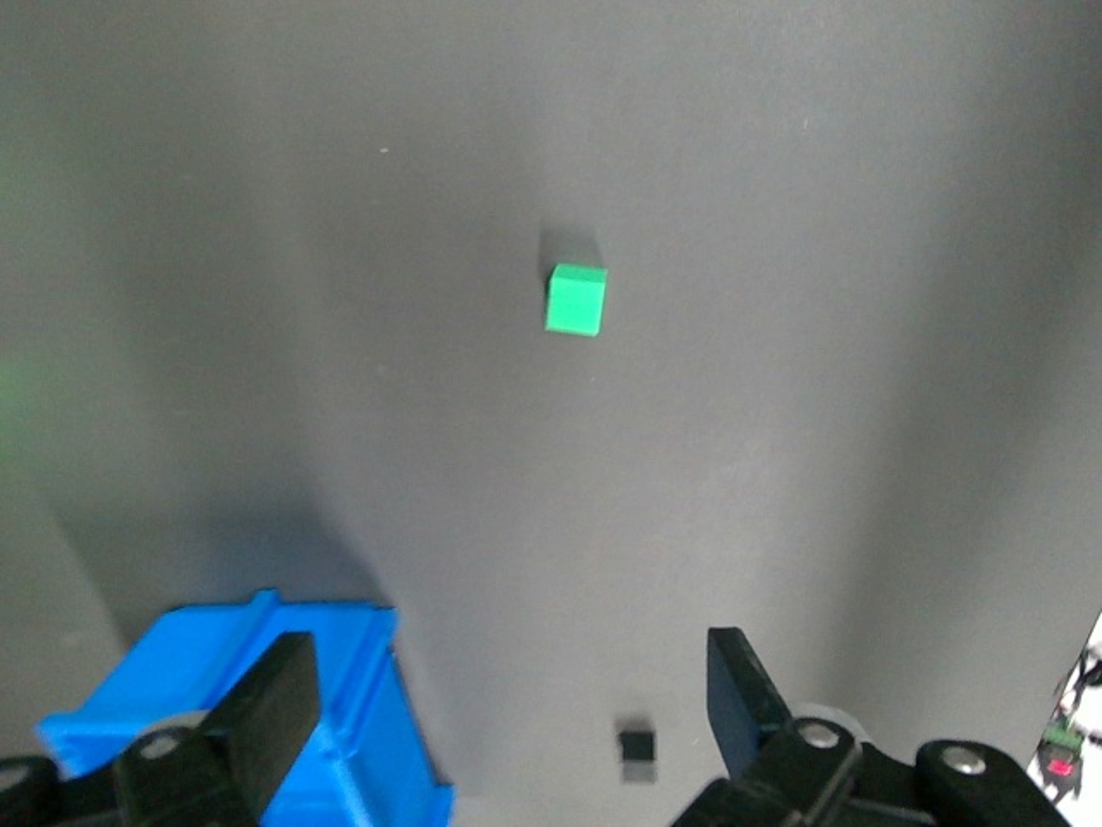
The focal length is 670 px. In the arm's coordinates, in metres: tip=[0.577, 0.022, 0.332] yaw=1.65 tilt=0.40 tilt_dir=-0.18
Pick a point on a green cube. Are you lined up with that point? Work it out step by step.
Green cube: at (575, 293)
Where the gripper would land: (587, 300)
Offset right in the picture ≈ -0.008 m
Offset up in the picture ≈ 0.004 m
Picture right, in the arm's axes = (cos(yaw), sin(yaw)) = (cos(1.65), sin(1.65)) = (-0.079, 0.997)
Picture up, in the arm's axes = (-sin(yaw), cos(yaw)) = (-0.997, -0.079)
Move = offset right · picture right + offset up · picture up = -0.008 · (-0.079, 0.997) + 0.004 · (-0.997, -0.079) = (-0.003, -0.008) m
New position = tip + move = (0.577, 0.022) + (-0.003, -0.008) = (0.574, 0.014) m
Distance to move = √((-0.003)² + (-0.008)²) = 0.009 m
Lined up (within 0.02 m)? 0.009 < 0.02, so yes
